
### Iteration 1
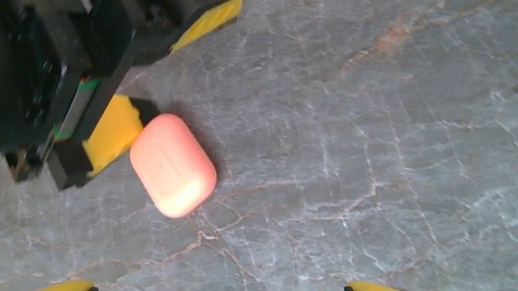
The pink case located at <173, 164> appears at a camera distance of 0.22 m.

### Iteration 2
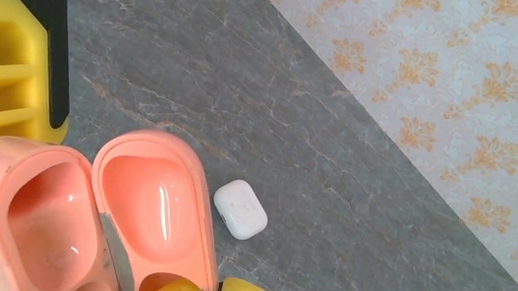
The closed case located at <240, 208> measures 0.04 m across.
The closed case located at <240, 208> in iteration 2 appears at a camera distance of 0.39 m.
